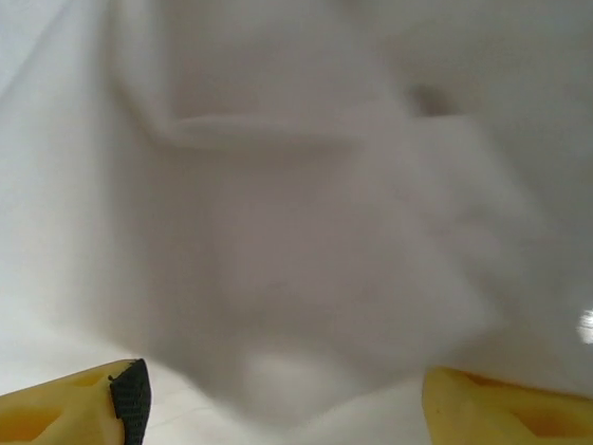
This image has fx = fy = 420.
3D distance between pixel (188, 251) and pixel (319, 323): 4 centimeters
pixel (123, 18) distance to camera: 11 centimeters
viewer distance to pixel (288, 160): 10 centimeters
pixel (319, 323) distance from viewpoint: 11 centimeters
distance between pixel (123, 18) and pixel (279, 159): 6 centimeters
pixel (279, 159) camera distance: 10 centimeters
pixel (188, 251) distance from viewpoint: 11 centimeters
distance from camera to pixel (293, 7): 10 centimeters
